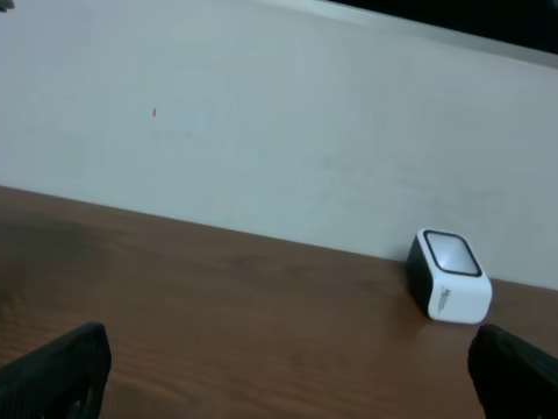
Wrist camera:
camera depth of pixel [329, 193]: 619 mm
range to pixel [136, 225]: 600 mm
pixel [393, 310] observed depth: 510 mm
pixel [388, 103] depth (from camera): 567 mm
pixel [380, 169] z distance from camera: 602 mm
farthest of pixel [496, 208] and pixel [416, 350]: Pixel [496, 208]
distance pixel [136, 225] to pixel [416, 350]: 442 mm
